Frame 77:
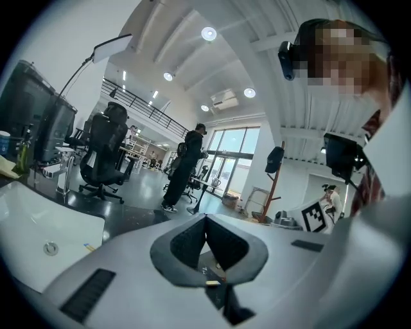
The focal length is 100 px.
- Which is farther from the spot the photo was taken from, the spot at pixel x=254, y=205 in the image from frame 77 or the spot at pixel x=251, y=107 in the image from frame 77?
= spot at pixel x=251, y=107 in the image from frame 77
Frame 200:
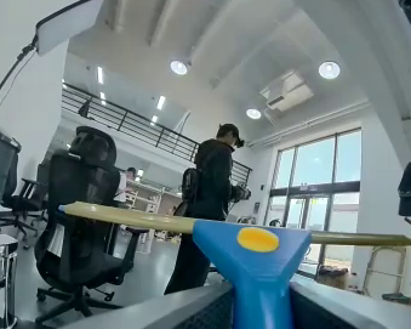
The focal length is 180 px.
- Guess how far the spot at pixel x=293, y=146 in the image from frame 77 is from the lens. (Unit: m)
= 2.29
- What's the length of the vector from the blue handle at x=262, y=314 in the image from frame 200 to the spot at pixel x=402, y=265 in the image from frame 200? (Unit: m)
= 4.04
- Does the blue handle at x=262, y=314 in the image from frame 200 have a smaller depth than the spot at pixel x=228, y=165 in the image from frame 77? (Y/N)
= Y
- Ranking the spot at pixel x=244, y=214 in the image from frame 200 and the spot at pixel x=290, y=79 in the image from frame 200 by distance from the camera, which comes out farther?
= spot at pixel x=244, y=214 in the image from frame 200
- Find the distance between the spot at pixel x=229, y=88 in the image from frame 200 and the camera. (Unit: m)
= 6.74
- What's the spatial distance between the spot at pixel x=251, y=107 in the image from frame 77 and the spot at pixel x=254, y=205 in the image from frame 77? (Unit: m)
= 4.94
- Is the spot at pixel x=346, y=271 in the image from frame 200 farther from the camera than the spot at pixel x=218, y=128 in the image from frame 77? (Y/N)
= N
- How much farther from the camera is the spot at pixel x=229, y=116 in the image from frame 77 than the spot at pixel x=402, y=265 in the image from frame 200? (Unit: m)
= 3.82
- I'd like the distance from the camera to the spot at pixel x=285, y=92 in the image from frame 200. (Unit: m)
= 4.73
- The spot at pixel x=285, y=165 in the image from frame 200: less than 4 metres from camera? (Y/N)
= N
